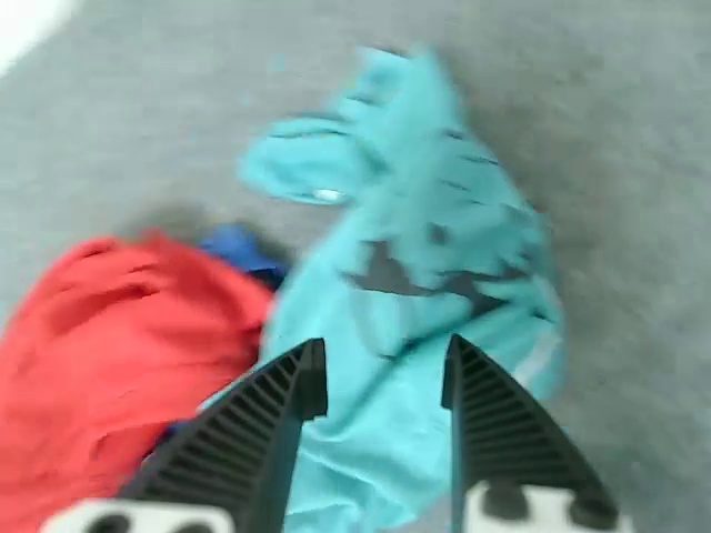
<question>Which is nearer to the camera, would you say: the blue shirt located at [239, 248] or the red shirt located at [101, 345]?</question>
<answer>Of the blue shirt located at [239, 248] and the red shirt located at [101, 345], the one in front from the camera's view is the red shirt.</answer>
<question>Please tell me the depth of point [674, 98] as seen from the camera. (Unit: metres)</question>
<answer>Seen from the camera, point [674, 98] lies at a depth of 0.262 m.</answer>
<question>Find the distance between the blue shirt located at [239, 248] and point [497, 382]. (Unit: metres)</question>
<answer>Straight-line distance, the blue shirt located at [239, 248] to point [497, 382]: 0.219 m.</answer>
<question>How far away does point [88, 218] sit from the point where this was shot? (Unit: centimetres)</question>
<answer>Point [88, 218] is at a depth of 35.4 cm.</answer>
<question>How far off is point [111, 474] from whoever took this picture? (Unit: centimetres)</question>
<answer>Point [111, 474] lies at roughly 24.9 cm from the camera.</answer>
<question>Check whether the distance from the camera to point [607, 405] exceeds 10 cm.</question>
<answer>Yes.</answer>
